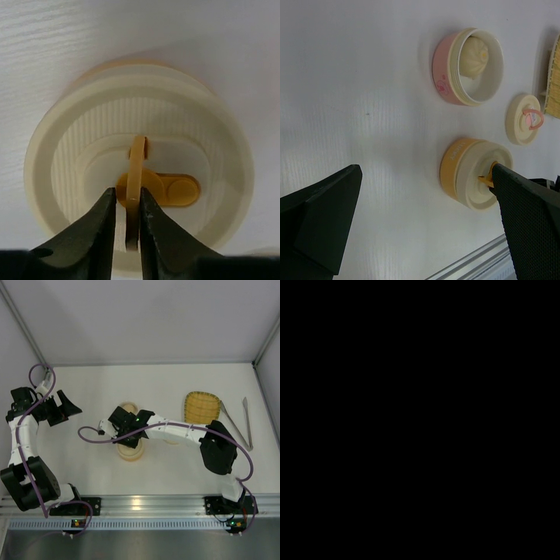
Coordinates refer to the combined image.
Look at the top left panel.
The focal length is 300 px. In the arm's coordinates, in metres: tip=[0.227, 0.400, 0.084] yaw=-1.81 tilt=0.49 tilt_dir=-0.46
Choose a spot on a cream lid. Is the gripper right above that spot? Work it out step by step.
Cream lid: pixel (72, 163)
Spot straight below the gripper: (125, 191)
Error right in the picture ≈ -0.026 m
Error up in the picture ≈ 0.013 m
Picture right, in the arm's axes = (cos(yaw), sin(yaw)) = (cos(-1.81), sin(-1.81)) = (-0.237, -0.972)
Picture up, in the arm's axes = (-sin(yaw), cos(yaw)) = (0.972, -0.237)
Move = error right * picture right + error up * picture up = -0.026 * (-0.237, -0.972) + 0.013 * (0.972, -0.237) = (0.019, 0.022) m
New position = tip + move = (0.227, 0.400) + (0.019, 0.022) = (0.246, 0.422) m
Distance to move = sqrt(0.019^2 + 0.022^2) = 0.029 m
Lined up (within 0.02 m)? 0.029 >= 0.02, so no
